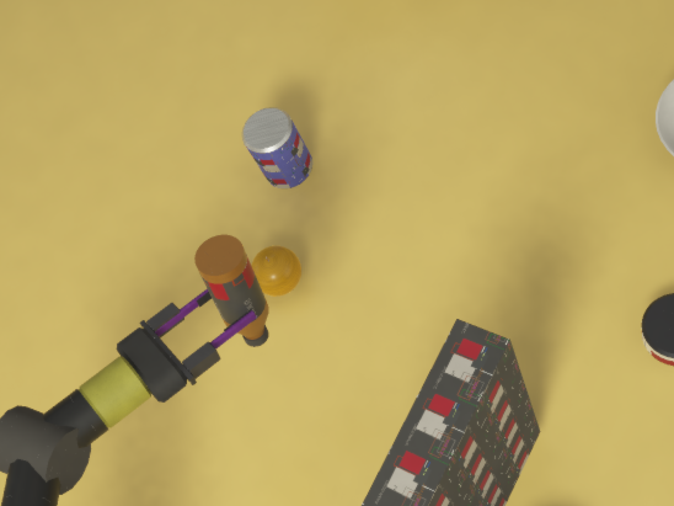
Depth to the box located at (x=454, y=461), please. Answer in m. -> 1.04 m
depth of the can located at (x=277, y=148)
Answer in m. -> 1.48 m
distance camera point (x=295, y=83)
Answer in m. -> 1.66 m
What's the depth of point (x=364, y=467) in this frame (m)? -> 1.36 m
Measure the straight-line distance from point (x=44, y=505) to the box located at (x=454, y=461). Answer in m. -> 0.42 m
Check if point (x=135, y=425) is closer to camera than point (x=44, y=505). (yes/no) -> No
Depth-wise, which is further back, point (x=401, y=496) or point (x=397, y=373)? -> Point (x=397, y=373)
Checking: how far is point (x=251, y=138) from my camera right now (m)? -> 1.50 m
